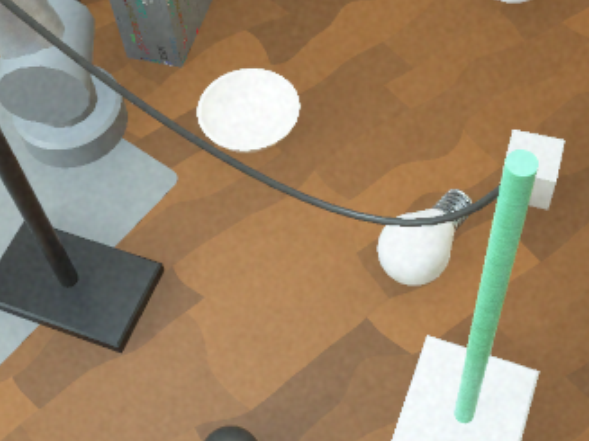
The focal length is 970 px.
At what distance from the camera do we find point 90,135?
806 mm

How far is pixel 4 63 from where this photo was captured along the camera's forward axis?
0.741m

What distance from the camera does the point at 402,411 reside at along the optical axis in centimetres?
68.8

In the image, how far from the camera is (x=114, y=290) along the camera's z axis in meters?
0.750

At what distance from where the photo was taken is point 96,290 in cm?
75.1

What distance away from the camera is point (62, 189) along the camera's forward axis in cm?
82.1

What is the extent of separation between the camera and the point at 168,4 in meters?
0.815

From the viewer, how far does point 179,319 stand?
751mm

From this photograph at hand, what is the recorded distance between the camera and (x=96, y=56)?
0.897m
